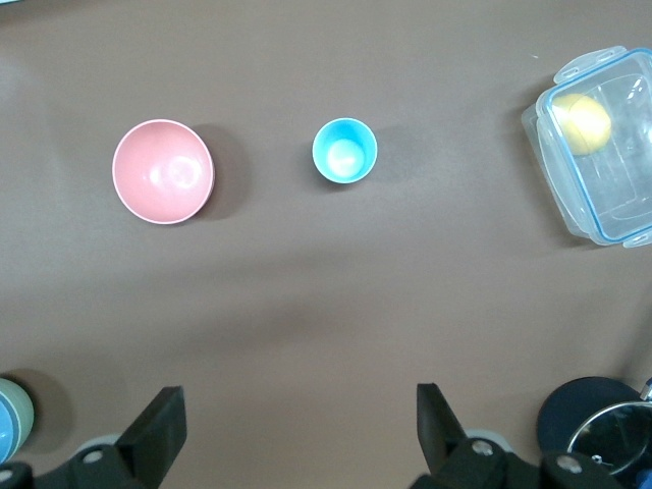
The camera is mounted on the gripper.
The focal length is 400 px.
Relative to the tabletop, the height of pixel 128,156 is five centimetres.
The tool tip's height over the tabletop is forty centimetres.
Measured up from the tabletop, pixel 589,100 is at three centimetres.
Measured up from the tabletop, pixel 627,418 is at six centimetres.
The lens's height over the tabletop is fifty-six centimetres.
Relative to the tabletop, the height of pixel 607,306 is zero centimetres.
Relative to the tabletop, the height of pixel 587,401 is five centimetres.
